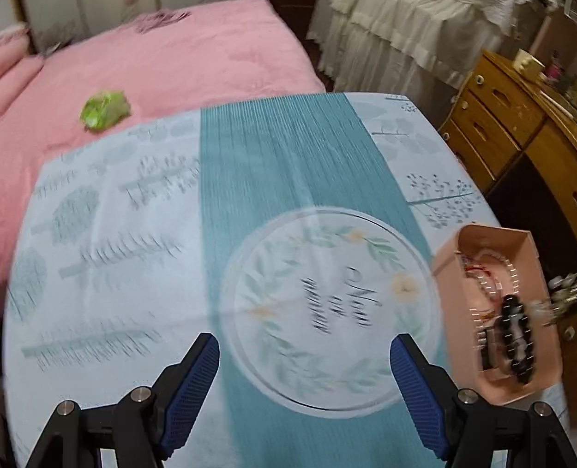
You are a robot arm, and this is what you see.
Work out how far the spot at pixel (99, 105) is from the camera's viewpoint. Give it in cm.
About 53.9cm.
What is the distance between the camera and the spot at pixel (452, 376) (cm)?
About 20.2cm.
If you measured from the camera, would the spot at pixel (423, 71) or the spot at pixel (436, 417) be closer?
The spot at pixel (436, 417).
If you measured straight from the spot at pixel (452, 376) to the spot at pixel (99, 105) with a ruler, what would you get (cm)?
About 84.1cm.
